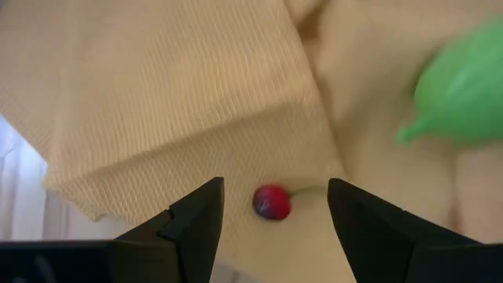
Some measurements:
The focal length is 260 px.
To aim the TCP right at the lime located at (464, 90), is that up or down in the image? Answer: up
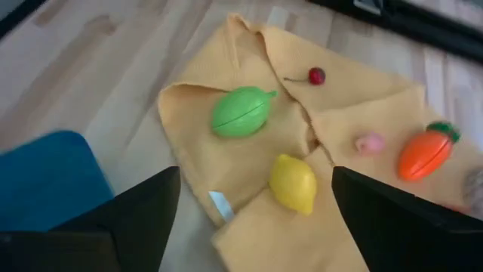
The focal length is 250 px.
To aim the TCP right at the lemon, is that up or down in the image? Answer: down
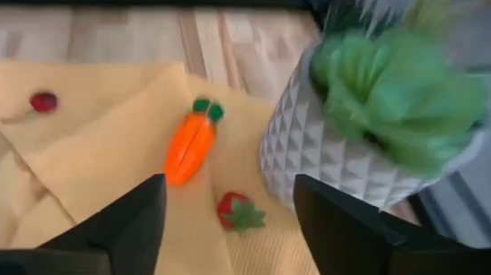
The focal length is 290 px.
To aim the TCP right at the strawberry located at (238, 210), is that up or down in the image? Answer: down
